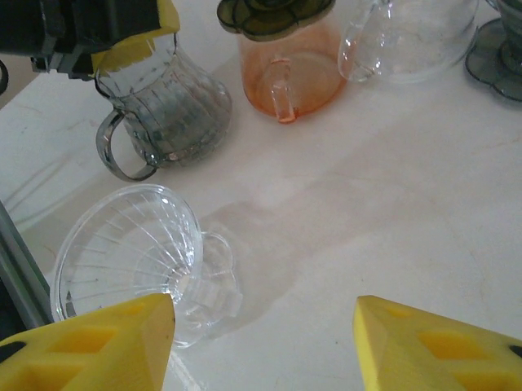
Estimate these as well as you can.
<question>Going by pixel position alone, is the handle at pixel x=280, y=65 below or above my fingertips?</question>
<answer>Above.</answer>
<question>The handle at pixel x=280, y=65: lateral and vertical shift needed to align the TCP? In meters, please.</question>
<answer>0.013 metres to the right / 0.051 metres up.</answer>
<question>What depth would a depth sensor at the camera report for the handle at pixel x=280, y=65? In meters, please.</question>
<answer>0.245 metres.</answer>
